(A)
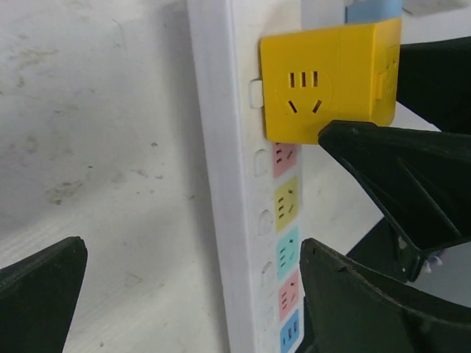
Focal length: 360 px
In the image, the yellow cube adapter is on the right.
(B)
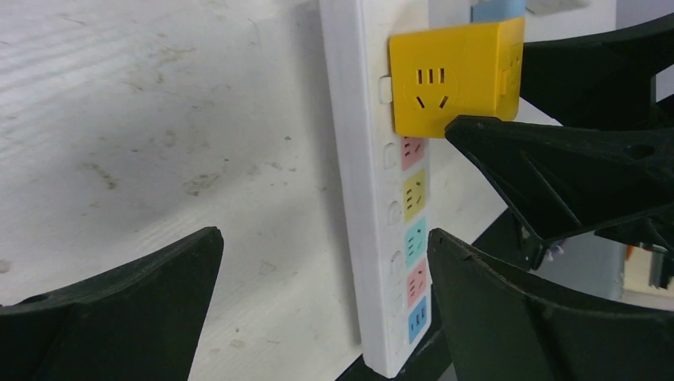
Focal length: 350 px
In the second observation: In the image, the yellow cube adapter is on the right.
